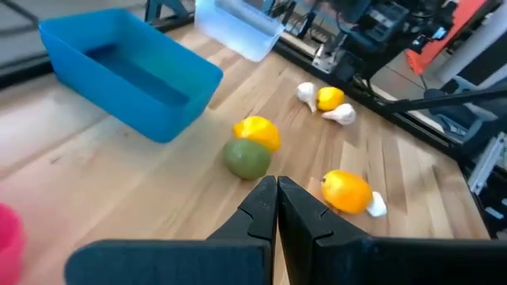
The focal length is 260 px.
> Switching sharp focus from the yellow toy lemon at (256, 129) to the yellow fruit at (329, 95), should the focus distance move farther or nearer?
farther
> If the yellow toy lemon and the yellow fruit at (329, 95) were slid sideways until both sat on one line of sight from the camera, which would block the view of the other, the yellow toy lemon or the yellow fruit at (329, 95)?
the yellow toy lemon
